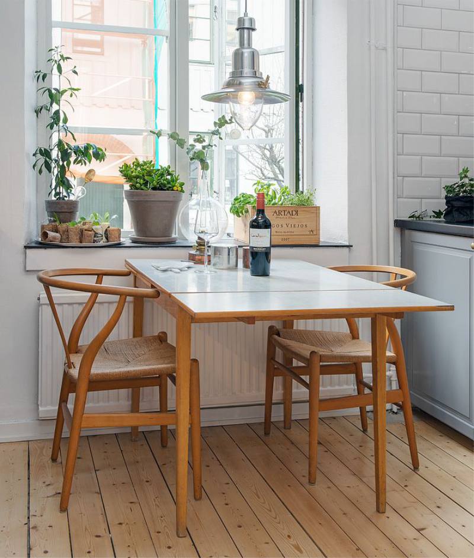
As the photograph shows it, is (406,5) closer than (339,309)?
No

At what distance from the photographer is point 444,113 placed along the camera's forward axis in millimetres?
3646

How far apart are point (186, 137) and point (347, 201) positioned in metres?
0.95

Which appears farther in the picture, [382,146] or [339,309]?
[382,146]

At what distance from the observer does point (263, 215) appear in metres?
2.63

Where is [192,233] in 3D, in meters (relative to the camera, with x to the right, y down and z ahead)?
(-0.21, -0.22, 3.20)

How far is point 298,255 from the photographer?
3426 millimetres

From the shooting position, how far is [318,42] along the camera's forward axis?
372 cm

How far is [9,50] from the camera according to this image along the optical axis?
119 inches

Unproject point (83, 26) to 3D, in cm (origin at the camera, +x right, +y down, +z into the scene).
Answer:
(-81, -133, 354)

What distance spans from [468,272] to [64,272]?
179cm

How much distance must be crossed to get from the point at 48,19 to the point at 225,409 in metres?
2.20

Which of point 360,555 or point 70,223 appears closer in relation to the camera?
point 360,555

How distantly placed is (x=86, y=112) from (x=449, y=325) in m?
2.16

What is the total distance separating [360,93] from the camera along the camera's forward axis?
3.48m

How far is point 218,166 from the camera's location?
12.7ft

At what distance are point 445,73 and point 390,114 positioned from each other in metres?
0.41

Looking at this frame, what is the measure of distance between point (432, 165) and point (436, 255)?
63cm

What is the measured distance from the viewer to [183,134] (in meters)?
3.69

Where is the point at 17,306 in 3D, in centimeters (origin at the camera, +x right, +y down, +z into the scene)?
(-102, 13, 313)

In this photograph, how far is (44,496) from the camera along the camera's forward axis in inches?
100
